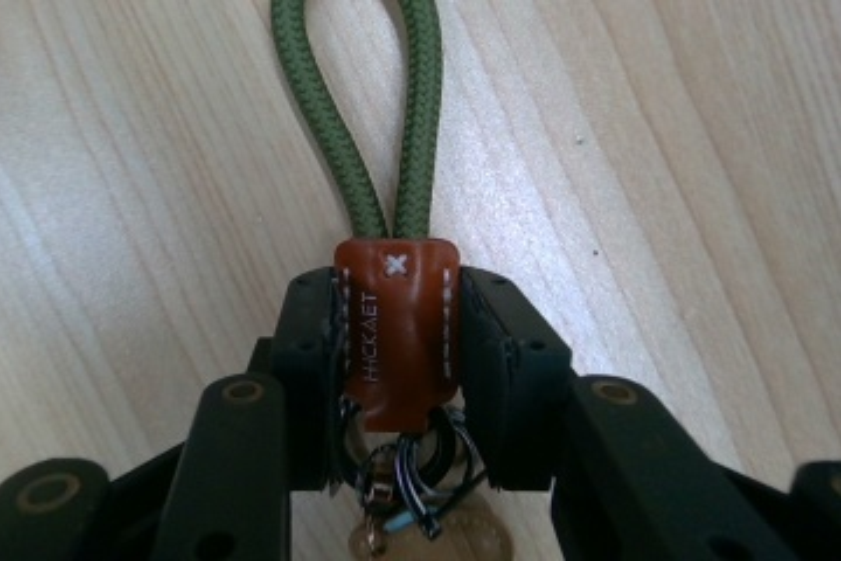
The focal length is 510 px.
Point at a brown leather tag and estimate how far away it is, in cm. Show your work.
Pixel: (398, 274)
Edges: (397, 239), (397, 431)
Size in the image = 431 − 239 = 192 px
Actual size ≈ 3.3 cm
Depth = focal length × actual size / size in the image = 510 × 3.3 / 192 = 8.8 cm
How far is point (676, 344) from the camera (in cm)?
11.1
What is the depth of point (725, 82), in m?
0.106
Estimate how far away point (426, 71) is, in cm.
10.3
